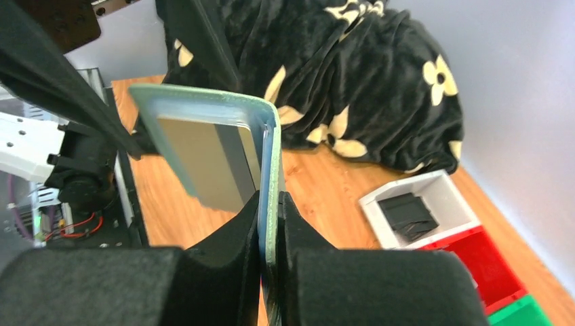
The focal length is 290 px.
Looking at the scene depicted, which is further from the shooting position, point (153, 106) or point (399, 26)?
point (399, 26)

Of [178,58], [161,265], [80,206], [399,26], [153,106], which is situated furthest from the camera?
[399,26]

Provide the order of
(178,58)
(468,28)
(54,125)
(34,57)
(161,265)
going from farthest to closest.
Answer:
(468,28), (178,58), (54,125), (34,57), (161,265)

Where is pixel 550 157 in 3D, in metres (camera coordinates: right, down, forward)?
(0.520, -0.008, 0.566)

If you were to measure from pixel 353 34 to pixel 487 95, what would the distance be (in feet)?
1.170

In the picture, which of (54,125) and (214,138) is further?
(54,125)

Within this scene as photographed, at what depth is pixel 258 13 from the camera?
0.486 meters

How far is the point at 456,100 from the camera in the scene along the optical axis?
0.580 m

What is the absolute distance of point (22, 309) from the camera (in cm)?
3.0

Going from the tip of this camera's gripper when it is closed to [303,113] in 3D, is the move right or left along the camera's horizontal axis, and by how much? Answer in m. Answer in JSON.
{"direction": "right", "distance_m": 0.041}

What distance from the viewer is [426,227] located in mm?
564

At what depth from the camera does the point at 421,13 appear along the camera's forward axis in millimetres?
717

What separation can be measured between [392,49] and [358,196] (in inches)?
11.24

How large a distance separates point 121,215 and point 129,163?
0.104 m

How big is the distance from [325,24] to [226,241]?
1.659 feet

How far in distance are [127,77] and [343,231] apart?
57.4 centimetres

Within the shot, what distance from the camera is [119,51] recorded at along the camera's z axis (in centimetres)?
61.1

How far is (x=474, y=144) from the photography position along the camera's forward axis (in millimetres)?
687

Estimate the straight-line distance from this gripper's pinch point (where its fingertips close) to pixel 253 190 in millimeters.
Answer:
43

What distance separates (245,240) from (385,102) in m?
0.517

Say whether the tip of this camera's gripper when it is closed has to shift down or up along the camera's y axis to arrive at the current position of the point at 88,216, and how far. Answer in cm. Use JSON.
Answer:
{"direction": "down", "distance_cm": 6.5}

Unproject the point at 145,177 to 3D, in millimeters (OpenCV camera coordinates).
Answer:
(-245, 29, 510)

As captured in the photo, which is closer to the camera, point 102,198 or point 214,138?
point 214,138

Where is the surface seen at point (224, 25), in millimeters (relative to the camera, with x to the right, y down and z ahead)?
(-99, -224, 480)

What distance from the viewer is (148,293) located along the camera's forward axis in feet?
0.101

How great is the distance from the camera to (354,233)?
54.3 centimetres

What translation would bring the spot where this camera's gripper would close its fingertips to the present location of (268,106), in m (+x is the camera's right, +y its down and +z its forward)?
(-0.001, -0.045, -0.014)
